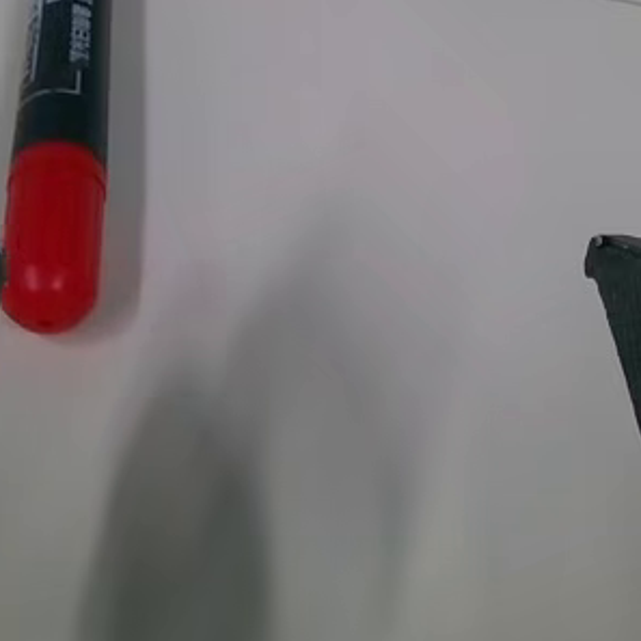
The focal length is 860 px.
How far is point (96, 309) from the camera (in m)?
0.160
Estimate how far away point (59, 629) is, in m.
0.120
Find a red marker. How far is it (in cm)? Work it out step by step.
Location: (57, 182)
Opposite edges: (18, 115), (107, 121)
Size in the image = √((107 - 18)² + (121 - 115)²) = 89 px
True size ≈ 1.7 cm
Distance = focal length · true size / size in the image = 860 · 1.7 / 89 = 16.4 cm
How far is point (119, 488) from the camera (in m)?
0.136
